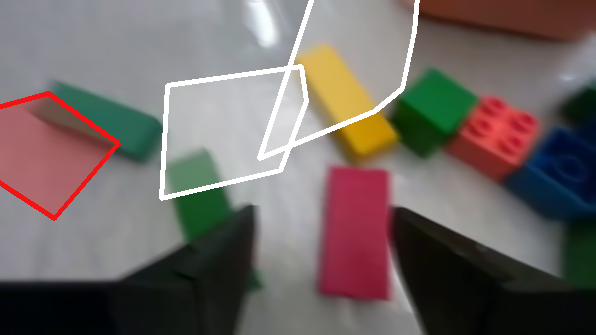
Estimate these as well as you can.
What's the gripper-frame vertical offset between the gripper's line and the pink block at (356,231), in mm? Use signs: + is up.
-21
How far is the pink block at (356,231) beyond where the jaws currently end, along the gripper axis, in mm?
25
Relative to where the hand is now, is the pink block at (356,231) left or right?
right
